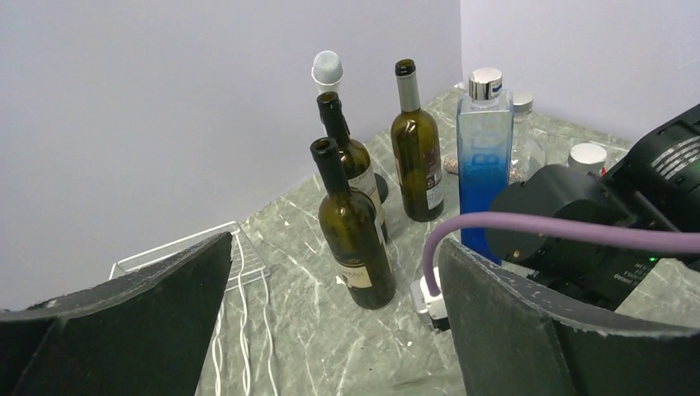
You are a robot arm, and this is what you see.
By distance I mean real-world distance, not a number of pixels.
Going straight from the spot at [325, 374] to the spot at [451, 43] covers 82.8cm.
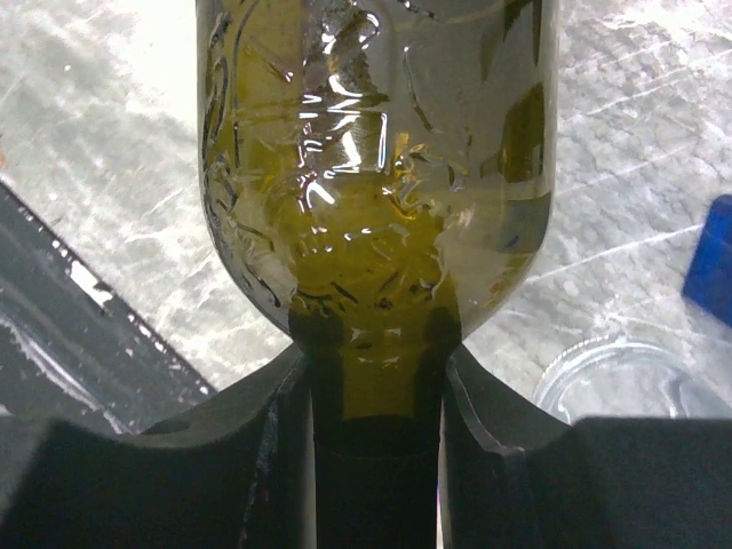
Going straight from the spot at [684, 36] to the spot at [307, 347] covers 24.3cm.
